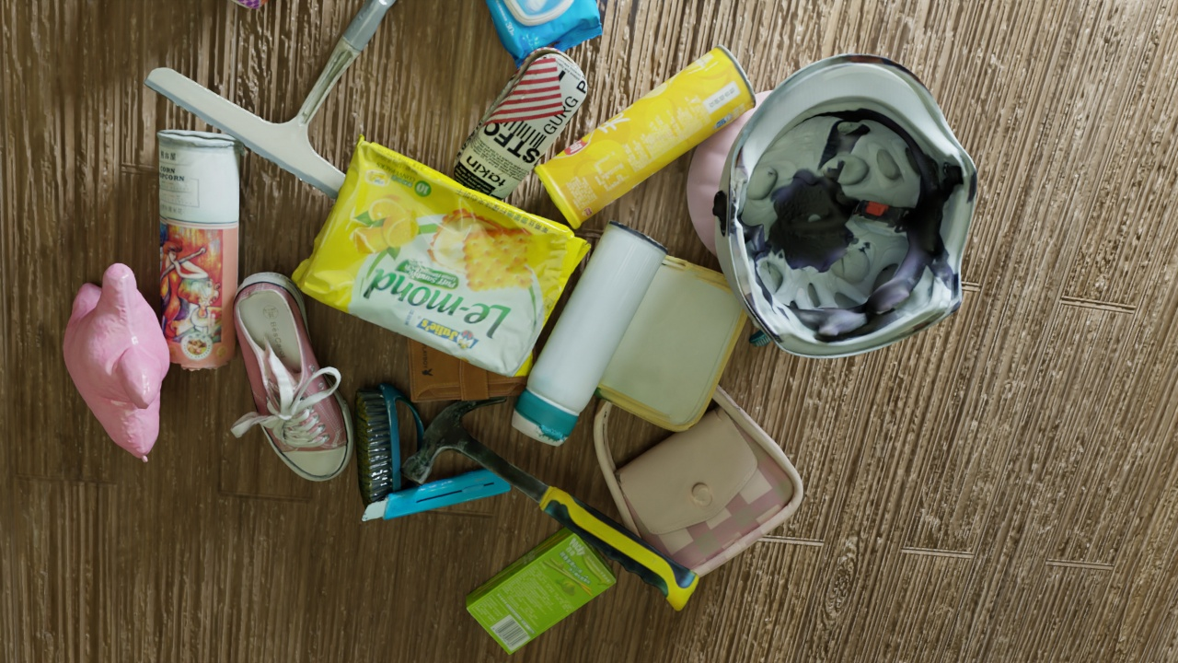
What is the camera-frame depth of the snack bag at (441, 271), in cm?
80.0
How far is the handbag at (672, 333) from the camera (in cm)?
87.2
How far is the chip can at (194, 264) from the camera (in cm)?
79.3
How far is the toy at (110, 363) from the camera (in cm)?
77.9
